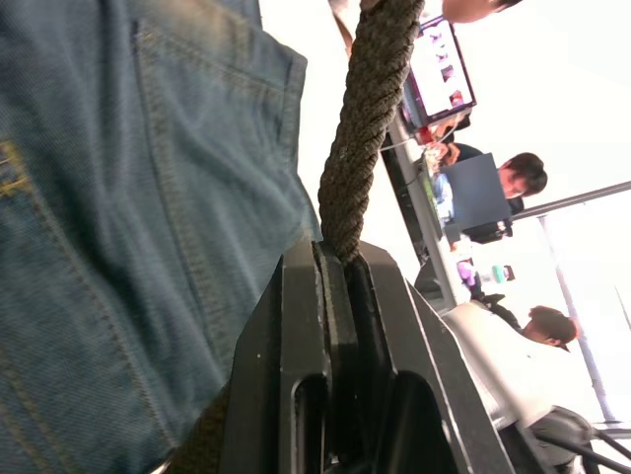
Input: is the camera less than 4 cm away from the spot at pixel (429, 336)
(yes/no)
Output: No.
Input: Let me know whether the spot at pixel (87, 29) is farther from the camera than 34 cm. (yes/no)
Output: No.
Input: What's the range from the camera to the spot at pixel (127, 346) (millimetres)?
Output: About 171 mm.
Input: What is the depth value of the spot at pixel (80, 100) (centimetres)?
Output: About 17.6 cm.
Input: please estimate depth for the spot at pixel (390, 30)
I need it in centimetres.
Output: About 7.4 cm.
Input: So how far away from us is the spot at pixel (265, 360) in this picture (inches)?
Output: About 2.4 in.
